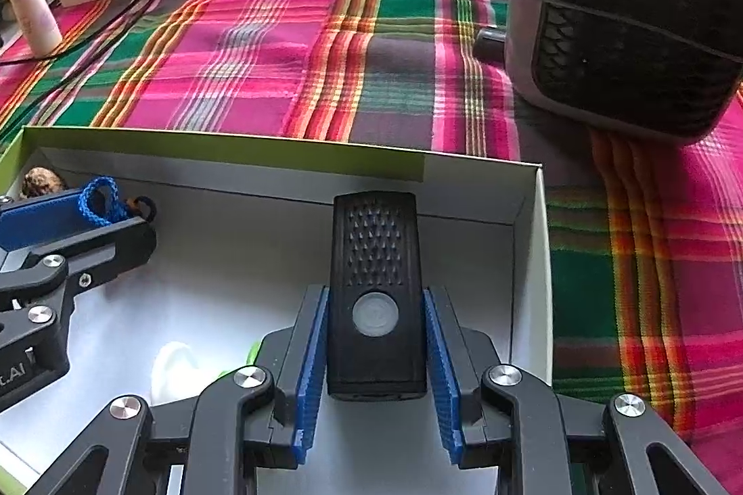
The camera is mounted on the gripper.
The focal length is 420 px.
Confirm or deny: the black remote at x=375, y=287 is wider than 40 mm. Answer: No.
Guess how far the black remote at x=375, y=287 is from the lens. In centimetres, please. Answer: Its depth is about 11.2 cm.
